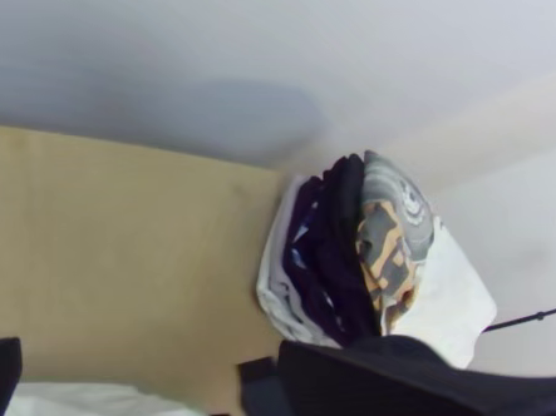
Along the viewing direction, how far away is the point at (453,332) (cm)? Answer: 56.9
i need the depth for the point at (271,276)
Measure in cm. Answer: 51.1
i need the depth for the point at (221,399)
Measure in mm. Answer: 423
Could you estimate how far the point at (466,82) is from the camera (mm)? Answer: 833
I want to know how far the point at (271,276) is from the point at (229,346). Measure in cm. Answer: 9.9
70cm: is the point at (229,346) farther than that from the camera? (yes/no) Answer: No.
